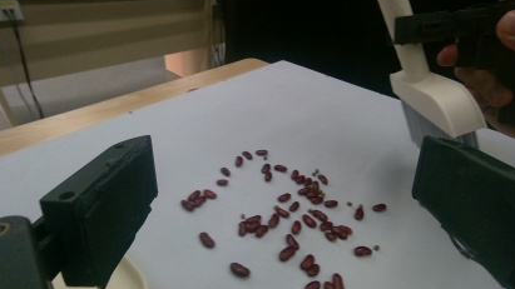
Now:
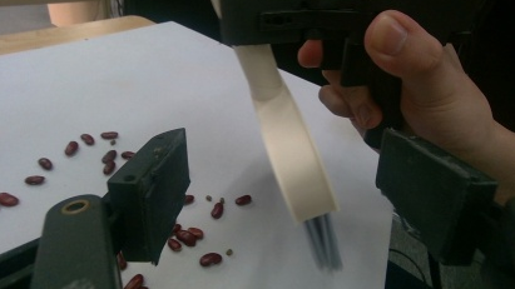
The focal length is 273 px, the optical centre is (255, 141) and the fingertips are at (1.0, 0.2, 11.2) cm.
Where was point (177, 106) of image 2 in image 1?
[306, 128]
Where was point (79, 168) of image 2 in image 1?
[247, 175]
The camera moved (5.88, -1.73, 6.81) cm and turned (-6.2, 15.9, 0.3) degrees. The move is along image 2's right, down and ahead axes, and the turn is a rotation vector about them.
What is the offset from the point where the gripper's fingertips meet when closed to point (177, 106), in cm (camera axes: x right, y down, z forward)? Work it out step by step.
Match in image 1: (306, 128)
Lens distortion: small
Without the rotation = (306, 128) rotated by (6.2, -15.9, -0.3) degrees = (230, 98)
Parallax in x = 230 - 177 = 53 px
Pixels from centre = 230 - 255 = -25 px
Depth = (focal length * move right - pixels from centre * move ahead) / parallax = (273 * 5.88 - (-25) * 6.81) / 53 = (1605.24 - (-170.25)) / 53 = 1775.49 / 53 = 33.5 cm
Right of the camera = (x - centre x) * depth / focal length = (177 - 255) * 33.5 / 273 = -9.6 cm
Down from the camera = (y - centre y) * depth / focal length = (106 - 141) * 33.5 / 273 = -4.3 cm
From the fingertips = (right, down, depth) - fingertips = (-9.6, -4.3, 33.5) - (1.0, 0.2, 11.2) = (-10.6, -4.5, 22.3) cm
Between the fingers? no
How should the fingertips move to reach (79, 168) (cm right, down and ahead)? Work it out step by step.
Match in image 1: (247, 175)
Lens distortion: small
Without the rotation = (247, 175) rotated by (6.2, -15.9, -0.3) degrees = (169, 146)
Parallax in x = 169 - 79 = 90 px
Pixels from centre = 169 - 255 = -86 px
Depth = (focal length * move right - pixels from centre * move ahead) / parallax = (273 * 5.88 - (-86) * 6.81) / 90 = (1605.24 - (-585.66)) / 90 = 2190.9 / 90 = 24.3 cm
Right of the camera ~ -15.8 cm
Down from the camera ~ 2.4 cm
From the fingertips = (right, down, depth) - fingertips = (-15.8, 2.4, 24.3) - (1.0, 0.2, 11.2) = (-16.8, 2.2, 13.1) cm
Between the fingers? no
